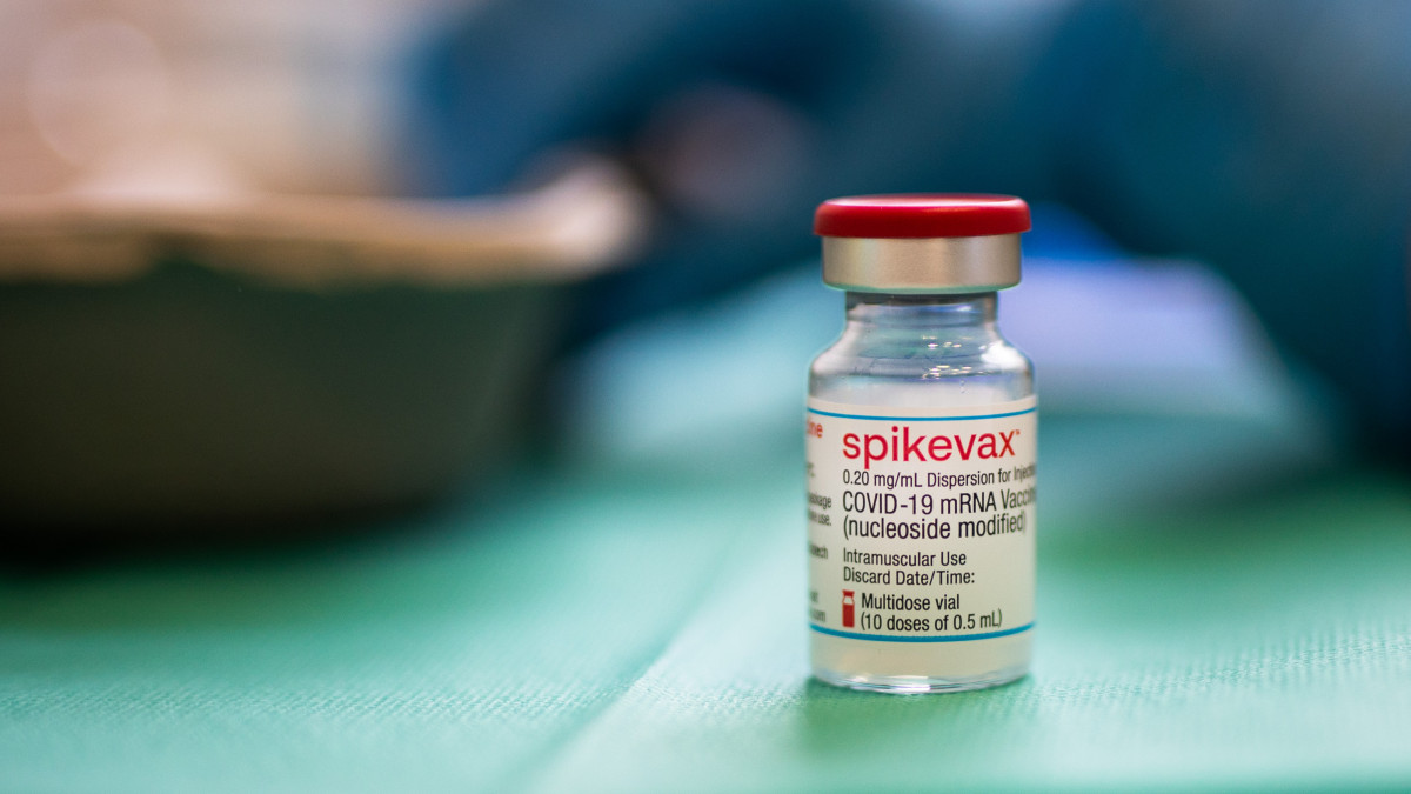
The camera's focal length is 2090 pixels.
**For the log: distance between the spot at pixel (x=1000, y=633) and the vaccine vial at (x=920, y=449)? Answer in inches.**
0.9 in

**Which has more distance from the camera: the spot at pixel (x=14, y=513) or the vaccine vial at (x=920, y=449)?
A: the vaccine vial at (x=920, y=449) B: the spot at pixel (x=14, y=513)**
B

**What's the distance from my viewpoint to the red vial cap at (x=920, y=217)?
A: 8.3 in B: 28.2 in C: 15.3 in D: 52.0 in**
A

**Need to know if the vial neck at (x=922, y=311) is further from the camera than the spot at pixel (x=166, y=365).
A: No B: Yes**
A

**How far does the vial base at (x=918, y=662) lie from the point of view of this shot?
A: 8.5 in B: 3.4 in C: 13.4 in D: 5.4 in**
A

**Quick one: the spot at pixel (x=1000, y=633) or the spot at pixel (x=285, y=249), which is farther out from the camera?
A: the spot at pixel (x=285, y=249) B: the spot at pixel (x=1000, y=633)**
A

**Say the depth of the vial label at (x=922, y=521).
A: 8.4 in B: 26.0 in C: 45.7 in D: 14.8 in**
A

